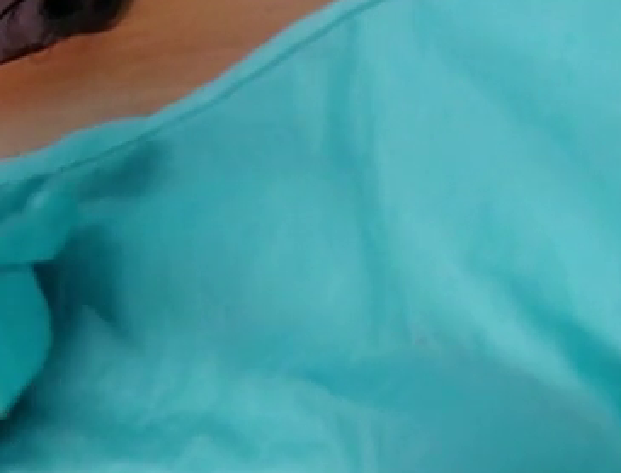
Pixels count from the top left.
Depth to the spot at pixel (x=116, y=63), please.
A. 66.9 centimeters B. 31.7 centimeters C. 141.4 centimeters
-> B
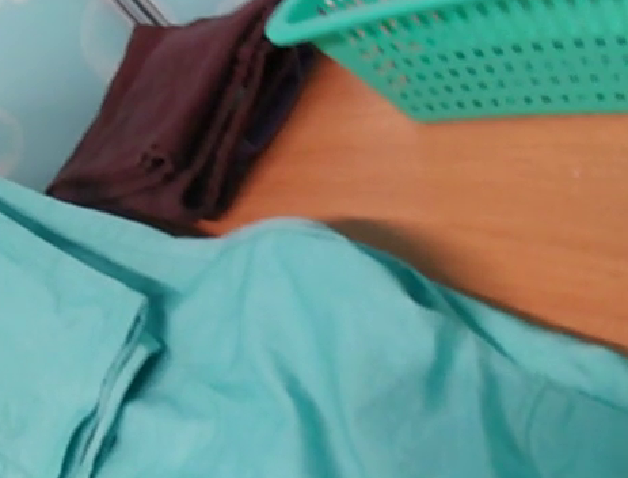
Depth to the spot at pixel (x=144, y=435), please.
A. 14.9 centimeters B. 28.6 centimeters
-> B
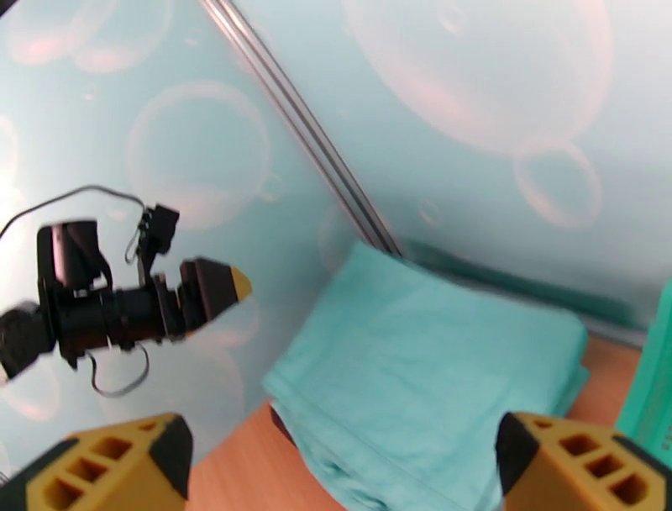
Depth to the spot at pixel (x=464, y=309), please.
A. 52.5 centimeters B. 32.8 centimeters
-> B
